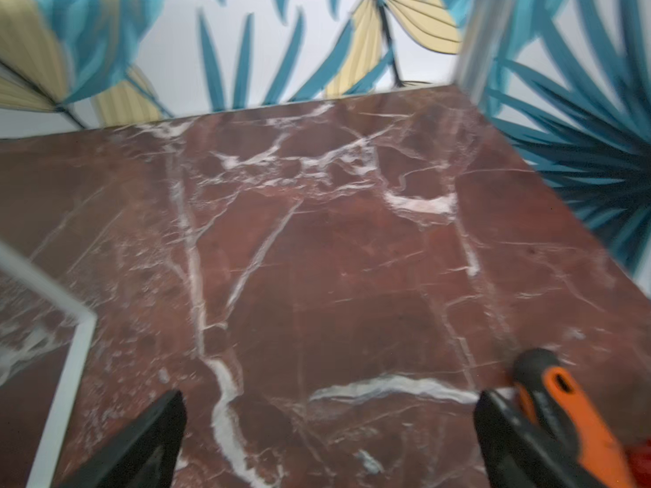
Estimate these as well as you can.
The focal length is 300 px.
camera to the point at x=367, y=166 distance pls
A rough figure will do. 300 mm.
Along the viewing direction, how far away is the point at x=493, y=215? A rough figure will do. The camera is 260 mm from the point at x=493, y=215.
In three-dimensional space, how far apart are the point at x=479, y=77 and the point at x=566, y=384? A rough figure will do. 383 mm
Where along the depth axis is the point at x=479, y=77, counting from the camera? A rough figure will do. The point at x=479, y=77 sits about 401 mm away.
is the camera less than 500 mm away from the point at x=410, y=25
Reply YES or NO. YES
Relative to the camera, is the point at x=566, y=384 nearer than the point at x=493, y=163? Reply YES or NO. YES
From this vantage point, how far off is the point at x=617, y=219? A rough figure will do. It's roughly 271 mm from the lens.
